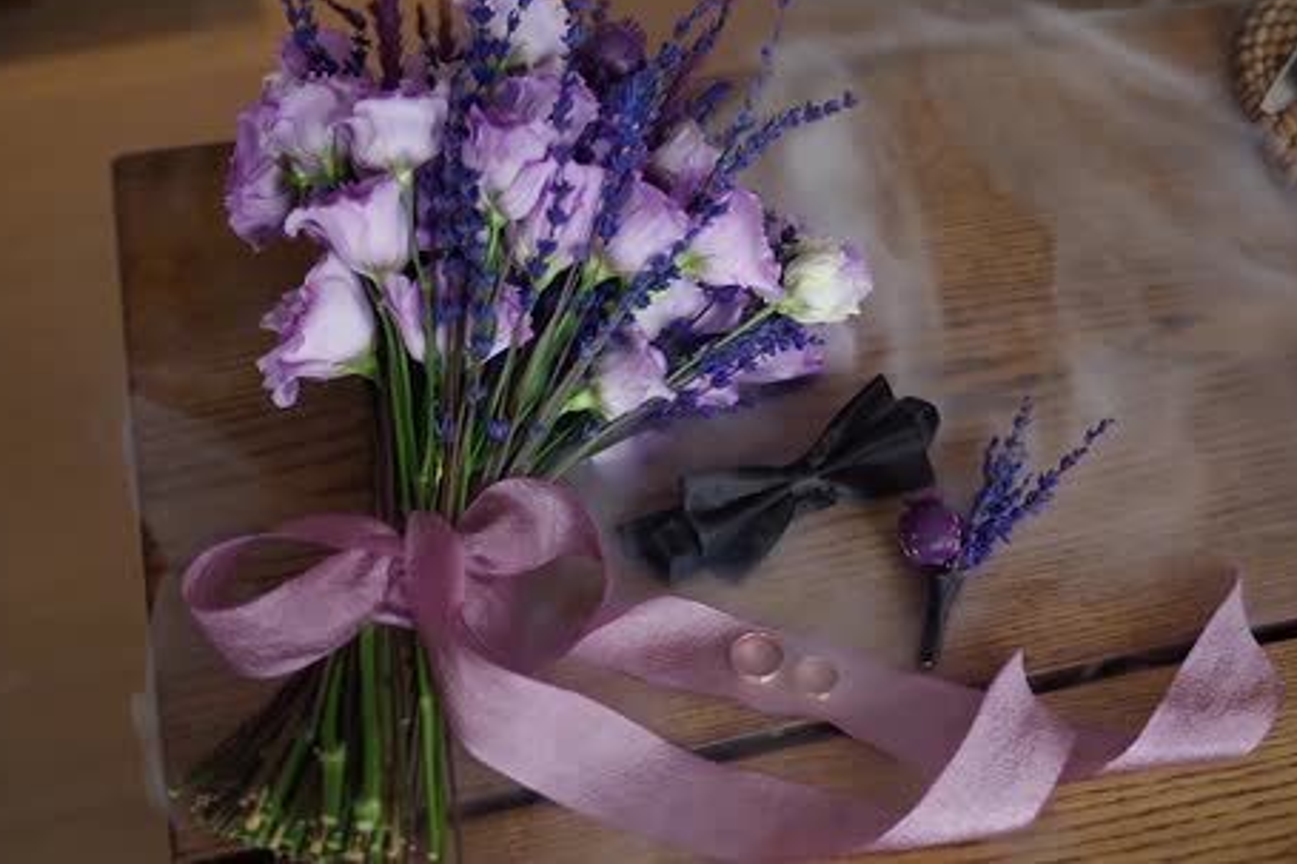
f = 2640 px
Find the depth of the purple rose near (320, 332). (in m)
0.921 metres
Give the depth of pixel (1141, 434) relative to the camera. (in m)
1.036 metres
For this image, determine the depth of the lavender sprig near (1016, 489). (in m)
0.999 metres
